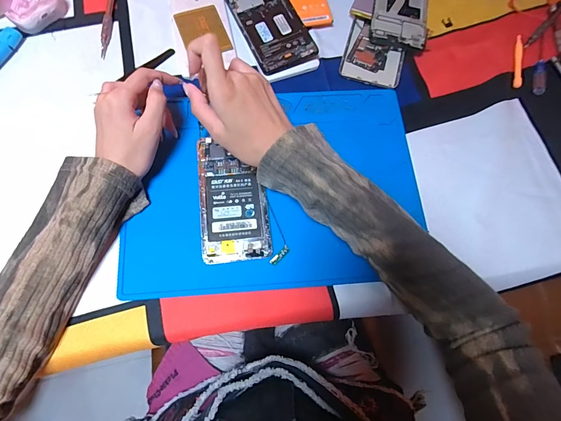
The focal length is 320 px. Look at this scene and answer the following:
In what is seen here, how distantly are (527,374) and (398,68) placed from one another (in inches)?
13.53

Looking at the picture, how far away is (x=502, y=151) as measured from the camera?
37.9 centimetres

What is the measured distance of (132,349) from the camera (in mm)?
303

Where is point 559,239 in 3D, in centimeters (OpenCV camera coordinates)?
(29.6, 3.1, 35.9)

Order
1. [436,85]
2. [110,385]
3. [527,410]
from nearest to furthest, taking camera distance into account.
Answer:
[527,410], [436,85], [110,385]

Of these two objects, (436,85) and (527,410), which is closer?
(527,410)

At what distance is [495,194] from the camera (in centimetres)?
37.1

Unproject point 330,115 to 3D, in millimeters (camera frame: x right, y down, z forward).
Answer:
(58, -113, 389)

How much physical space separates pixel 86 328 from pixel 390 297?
297 millimetres

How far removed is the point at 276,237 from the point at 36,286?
0.217 meters

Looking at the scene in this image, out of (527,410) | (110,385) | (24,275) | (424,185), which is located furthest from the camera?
(110,385)

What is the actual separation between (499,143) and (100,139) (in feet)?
1.417

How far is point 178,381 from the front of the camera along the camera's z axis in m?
0.439

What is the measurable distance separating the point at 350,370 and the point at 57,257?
38.5 cm

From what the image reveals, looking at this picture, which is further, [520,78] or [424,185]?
[520,78]

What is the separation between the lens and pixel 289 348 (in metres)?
0.477

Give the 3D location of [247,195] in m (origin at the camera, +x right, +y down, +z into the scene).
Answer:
(-0.036, -0.016, 0.344)

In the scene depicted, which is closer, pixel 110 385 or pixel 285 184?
pixel 285 184

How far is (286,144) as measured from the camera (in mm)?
292

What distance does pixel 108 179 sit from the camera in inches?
11.60

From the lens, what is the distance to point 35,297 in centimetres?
26.2

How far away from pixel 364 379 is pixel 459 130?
346mm

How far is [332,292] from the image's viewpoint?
32.7 cm
